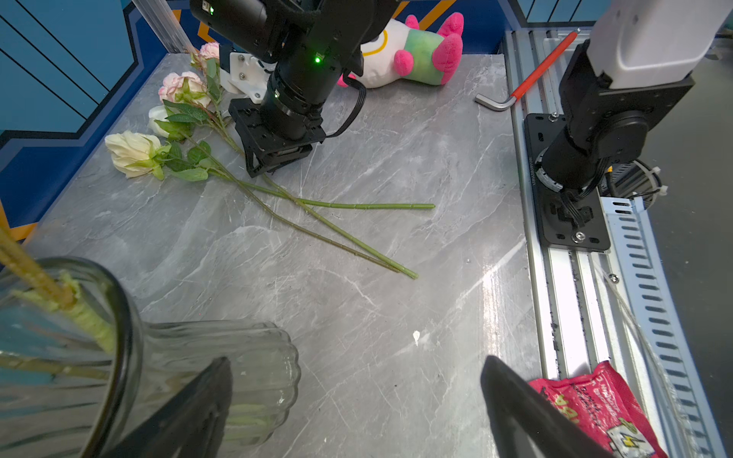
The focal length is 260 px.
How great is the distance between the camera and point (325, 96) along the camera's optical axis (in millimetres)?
260

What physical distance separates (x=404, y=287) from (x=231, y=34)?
0.924 ft

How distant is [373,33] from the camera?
19.3cm

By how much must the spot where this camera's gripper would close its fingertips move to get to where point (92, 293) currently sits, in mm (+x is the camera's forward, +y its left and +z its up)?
(19, 116, 22)

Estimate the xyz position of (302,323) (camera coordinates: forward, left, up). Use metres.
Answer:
(0.295, 0.062, -0.107)

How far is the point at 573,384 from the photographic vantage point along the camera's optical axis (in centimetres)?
23.6

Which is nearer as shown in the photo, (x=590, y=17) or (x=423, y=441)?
(x=423, y=441)

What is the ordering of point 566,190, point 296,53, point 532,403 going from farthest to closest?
1. point 566,190
2. point 296,53
3. point 532,403

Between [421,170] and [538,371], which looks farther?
[421,170]

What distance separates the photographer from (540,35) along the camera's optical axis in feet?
1.542

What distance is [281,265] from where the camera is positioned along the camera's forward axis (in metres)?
0.328

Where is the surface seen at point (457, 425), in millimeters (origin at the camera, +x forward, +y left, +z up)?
(242, -95, -178)

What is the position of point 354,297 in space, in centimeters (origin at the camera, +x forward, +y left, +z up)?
(30.2, 0.3, -8.1)

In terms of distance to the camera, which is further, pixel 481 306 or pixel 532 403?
pixel 481 306

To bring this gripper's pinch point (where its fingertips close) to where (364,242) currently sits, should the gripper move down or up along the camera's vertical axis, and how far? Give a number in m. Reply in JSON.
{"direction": "up", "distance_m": 0.029}

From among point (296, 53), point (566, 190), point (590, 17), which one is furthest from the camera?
point (590, 17)

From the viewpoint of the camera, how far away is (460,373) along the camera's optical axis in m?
0.259

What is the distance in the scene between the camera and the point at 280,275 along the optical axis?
1.060 ft

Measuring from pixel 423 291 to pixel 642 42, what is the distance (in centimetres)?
26.0

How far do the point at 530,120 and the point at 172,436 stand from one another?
473mm

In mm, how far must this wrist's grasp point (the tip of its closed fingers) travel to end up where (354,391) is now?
200

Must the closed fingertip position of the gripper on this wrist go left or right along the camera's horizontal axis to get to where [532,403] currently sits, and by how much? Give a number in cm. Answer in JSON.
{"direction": "right", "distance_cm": 5.1}

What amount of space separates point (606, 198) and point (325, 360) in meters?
0.391

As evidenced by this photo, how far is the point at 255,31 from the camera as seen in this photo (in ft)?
0.679

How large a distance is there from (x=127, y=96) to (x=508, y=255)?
2.495ft

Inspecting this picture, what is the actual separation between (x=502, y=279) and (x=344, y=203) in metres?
0.214

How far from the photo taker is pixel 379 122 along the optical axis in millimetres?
418
